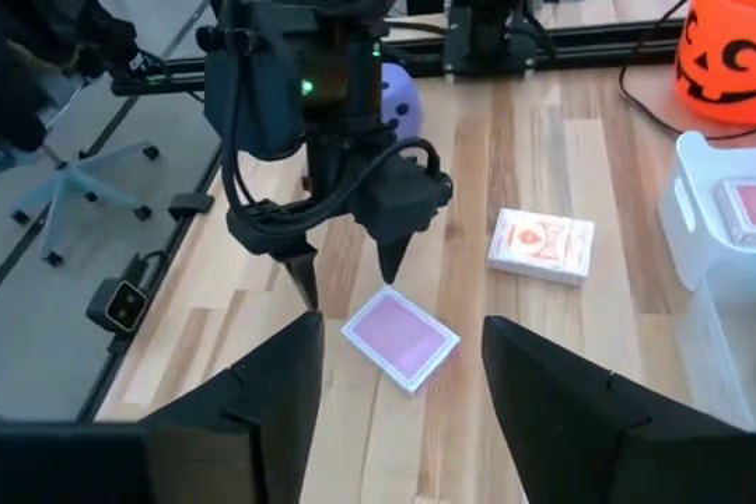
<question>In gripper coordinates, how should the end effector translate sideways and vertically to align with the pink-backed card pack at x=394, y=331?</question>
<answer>1.9 cm right / 15.9 cm down.</answer>
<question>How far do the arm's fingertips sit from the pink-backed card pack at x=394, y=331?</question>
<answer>31.7 cm.</answer>
